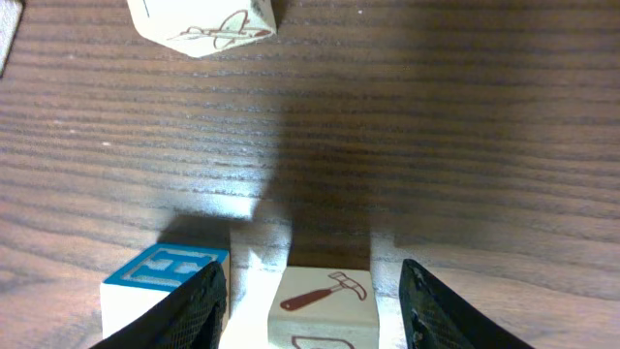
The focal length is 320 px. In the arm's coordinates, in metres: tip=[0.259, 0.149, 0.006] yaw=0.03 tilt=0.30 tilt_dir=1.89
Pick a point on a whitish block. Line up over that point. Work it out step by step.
Whitish block: pixel (324, 316)
Spot straight below the gripper: (306, 288)
Error right in the picture ≈ 0.006 m
Error up in the picture ≈ -0.002 m
Picture right, in the arm's axes = (cos(yaw), sin(yaw)) = (cos(0.03), sin(0.03)) = (1.000, 0.030)
Picture up, in the arm's axes = (-sin(yaw), cos(yaw)) = (-0.030, 1.000)
Move = error right × picture right + error up × picture up = 0.006 × (1.000, 0.030) + (-0.002) × (-0.030, 1.000) = (0.006, -0.002) m
Target = tip + move = (0.259, 0.149) + (0.006, -0.002) = (0.265, 0.147) m
Length of the move = √(0.006² + (-0.002)²) = 0.006 m
Lined up before moving (within 0.02 m)? 0.006 < 0.02, so yes
